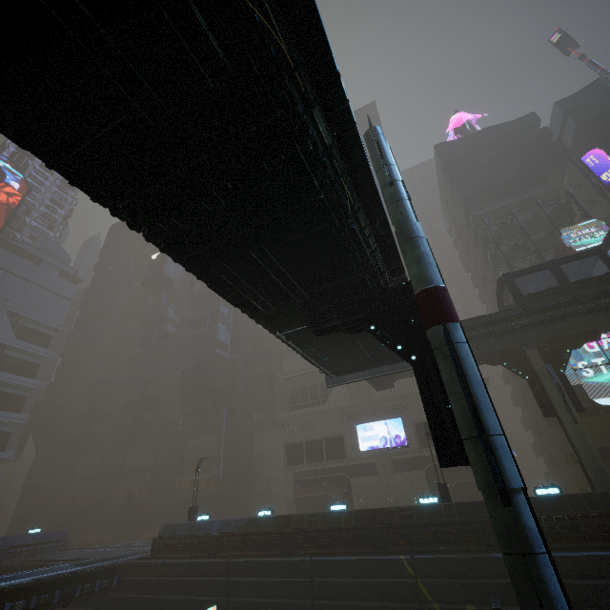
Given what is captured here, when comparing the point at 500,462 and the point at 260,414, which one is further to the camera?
the point at 260,414

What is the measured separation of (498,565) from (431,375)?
559 inches

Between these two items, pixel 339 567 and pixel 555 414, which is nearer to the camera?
pixel 339 567

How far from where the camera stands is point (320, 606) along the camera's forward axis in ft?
55.8

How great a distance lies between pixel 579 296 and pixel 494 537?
14612 millimetres

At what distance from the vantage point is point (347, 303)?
980 cm

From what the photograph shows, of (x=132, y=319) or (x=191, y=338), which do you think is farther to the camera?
(x=132, y=319)

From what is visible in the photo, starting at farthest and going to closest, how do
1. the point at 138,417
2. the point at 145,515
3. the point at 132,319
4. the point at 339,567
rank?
the point at 132,319 > the point at 138,417 > the point at 145,515 > the point at 339,567

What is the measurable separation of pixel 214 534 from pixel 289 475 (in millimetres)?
15095

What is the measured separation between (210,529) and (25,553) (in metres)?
21.8

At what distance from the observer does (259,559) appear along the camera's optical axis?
19.5 metres

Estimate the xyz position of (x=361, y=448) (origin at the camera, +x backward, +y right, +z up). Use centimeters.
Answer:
(-3381, 629, -1590)

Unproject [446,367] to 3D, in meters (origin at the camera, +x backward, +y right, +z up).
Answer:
(-6.94, 3.22, -1.42)

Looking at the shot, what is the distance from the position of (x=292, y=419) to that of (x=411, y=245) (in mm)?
35949

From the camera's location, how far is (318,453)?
36031 mm

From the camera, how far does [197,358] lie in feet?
155

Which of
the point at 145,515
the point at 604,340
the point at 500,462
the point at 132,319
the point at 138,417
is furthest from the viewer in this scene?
the point at 132,319

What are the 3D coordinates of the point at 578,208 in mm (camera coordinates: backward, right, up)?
(-30359, 27181, 9630)

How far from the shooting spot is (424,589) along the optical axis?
1550 cm

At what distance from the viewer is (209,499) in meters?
38.8

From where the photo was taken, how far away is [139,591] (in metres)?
21.9

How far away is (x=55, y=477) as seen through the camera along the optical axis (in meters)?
53.1

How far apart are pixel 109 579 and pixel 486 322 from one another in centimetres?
3248
